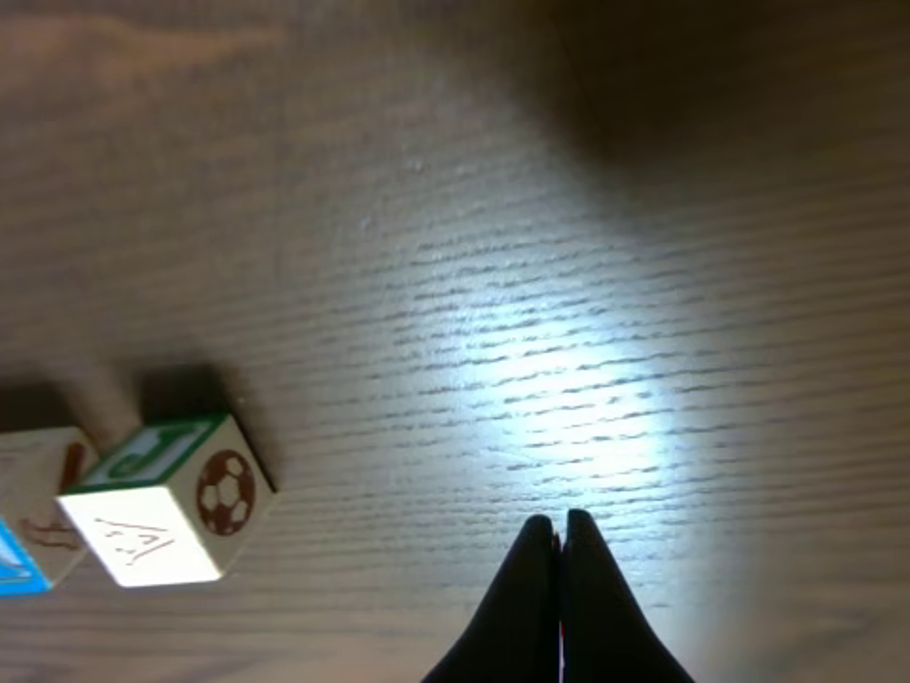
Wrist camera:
<question>I want to know the distance between the gripper fingertips and the block at pixel (167, 505). (Unit: centimetres) Return JSON.</question>
<answer>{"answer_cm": 9.7}</answer>
